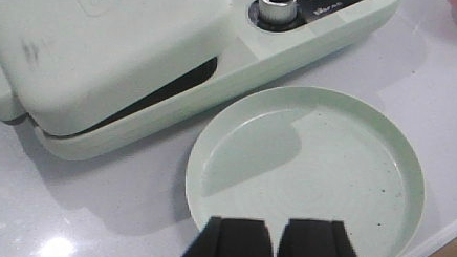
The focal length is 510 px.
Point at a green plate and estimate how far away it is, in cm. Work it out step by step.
Position in the image: (289, 152)
Endpoints: (197, 140), (424, 201)
Span in the image = sqrt((424 - 197)^2 + (201 - 140)^2) = 235 px
True span: about 18.5 cm
Distance from the camera = focal length * true span / span in the image = 510 * 18.5 / 235 = 40.1 cm
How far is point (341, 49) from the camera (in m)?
0.515
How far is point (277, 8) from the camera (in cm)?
43.1
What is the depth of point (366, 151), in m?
0.435
